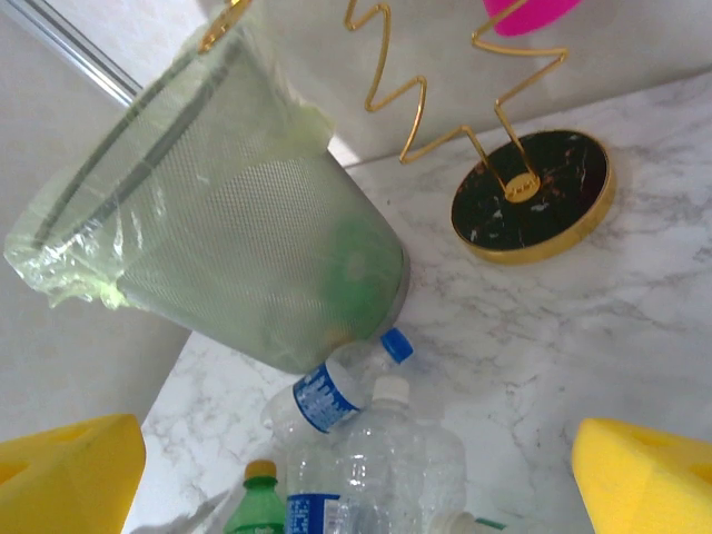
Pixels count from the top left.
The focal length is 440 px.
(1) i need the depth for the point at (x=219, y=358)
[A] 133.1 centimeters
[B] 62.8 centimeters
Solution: [B] 62.8 centimeters
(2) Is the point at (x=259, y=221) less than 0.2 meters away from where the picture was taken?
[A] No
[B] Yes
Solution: [A] No
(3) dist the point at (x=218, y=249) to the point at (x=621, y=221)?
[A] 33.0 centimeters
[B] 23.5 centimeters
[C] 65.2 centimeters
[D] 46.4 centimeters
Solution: [A] 33.0 centimeters
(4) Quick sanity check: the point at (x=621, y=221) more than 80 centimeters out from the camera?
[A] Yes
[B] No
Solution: [B] No
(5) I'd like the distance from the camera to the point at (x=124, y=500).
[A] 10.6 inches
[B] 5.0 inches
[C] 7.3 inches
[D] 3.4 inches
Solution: [D] 3.4 inches
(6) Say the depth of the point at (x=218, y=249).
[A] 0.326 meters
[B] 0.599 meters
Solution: [A] 0.326 meters
